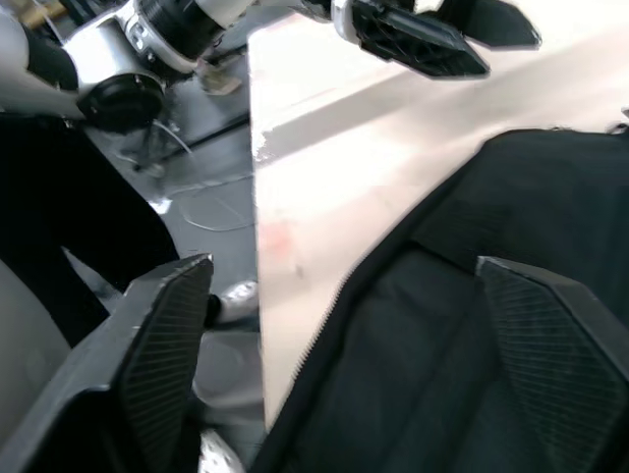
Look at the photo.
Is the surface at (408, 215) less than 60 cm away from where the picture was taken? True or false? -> true
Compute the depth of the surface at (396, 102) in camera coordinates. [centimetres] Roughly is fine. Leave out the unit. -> 37
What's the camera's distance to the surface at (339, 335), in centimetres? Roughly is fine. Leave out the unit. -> 23
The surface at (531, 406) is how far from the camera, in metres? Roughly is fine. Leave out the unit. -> 0.08
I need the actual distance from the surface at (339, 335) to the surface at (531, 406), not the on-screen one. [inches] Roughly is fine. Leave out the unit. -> 6
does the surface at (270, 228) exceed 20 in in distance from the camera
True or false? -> false
